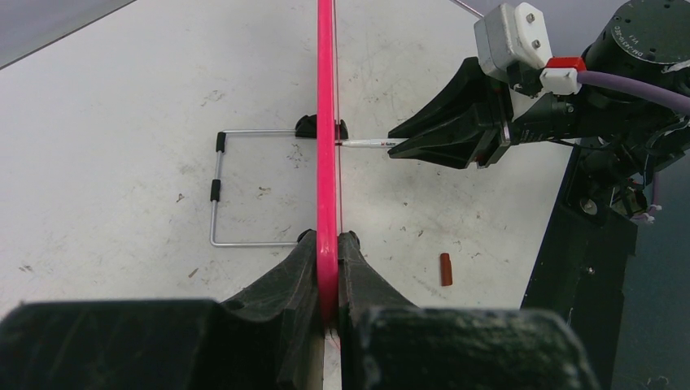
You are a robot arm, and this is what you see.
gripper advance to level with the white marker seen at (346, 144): 277 millimetres
